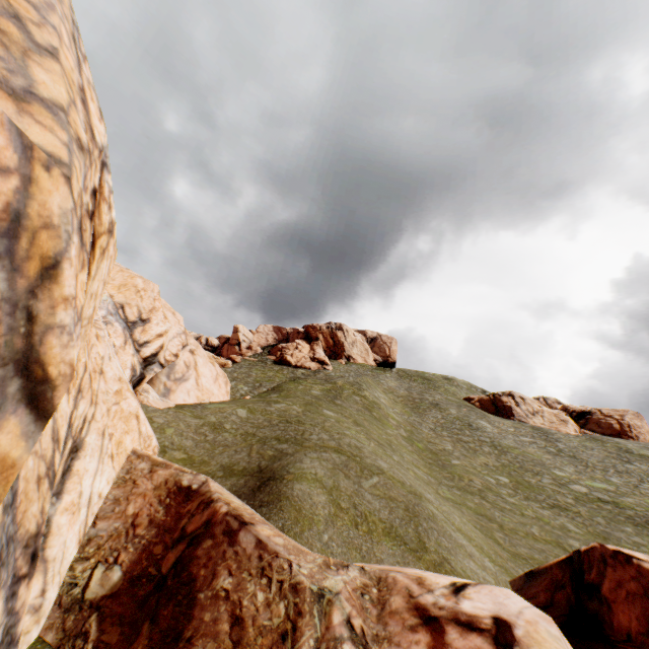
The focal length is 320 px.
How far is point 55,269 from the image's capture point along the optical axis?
4211mm

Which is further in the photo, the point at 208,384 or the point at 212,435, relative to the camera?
the point at 208,384

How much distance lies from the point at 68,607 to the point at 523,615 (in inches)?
365

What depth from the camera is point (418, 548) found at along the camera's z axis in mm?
10242

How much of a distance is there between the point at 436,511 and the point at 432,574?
5.51 meters

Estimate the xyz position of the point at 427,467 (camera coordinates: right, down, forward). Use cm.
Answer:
(740, 1032, 2334)

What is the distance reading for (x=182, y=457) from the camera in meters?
14.4

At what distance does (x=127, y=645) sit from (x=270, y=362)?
63.8 meters

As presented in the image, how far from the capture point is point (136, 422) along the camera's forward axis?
40.5ft

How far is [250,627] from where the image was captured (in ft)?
19.7

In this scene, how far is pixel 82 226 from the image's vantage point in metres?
4.97

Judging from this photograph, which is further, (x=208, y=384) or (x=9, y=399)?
(x=208, y=384)

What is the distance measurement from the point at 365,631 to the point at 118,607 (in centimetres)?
528

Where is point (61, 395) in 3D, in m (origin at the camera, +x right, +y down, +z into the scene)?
(-3.69, 1.00, 4.55)

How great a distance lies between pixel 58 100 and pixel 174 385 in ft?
67.8

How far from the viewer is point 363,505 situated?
38.5 ft

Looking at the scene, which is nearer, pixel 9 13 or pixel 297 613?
pixel 9 13

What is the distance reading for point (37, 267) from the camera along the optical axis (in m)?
3.94

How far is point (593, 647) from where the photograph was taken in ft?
24.7

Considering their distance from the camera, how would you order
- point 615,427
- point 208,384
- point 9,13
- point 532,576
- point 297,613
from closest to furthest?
point 9,13, point 297,613, point 532,576, point 208,384, point 615,427

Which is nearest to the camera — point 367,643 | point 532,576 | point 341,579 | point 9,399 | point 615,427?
point 9,399

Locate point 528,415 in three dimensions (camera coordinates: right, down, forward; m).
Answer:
(33.92, 15.07, 53.88)

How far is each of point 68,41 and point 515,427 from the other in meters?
54.5
